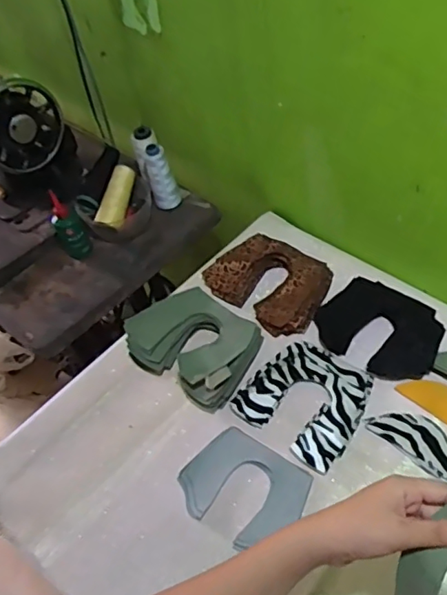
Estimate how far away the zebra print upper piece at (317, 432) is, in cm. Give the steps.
Opposite edges: (256, 371), (350, 440)
Real size ≈ 15.3 cm
Size in pixels = √((350 − 256)² + (440 − 371)²) = 117 px
Focal length ≈ 550 px
Distance = focal length × real size ÷ size in pixels = 550 × 15.3 ÷ 117 = 71.9 cm
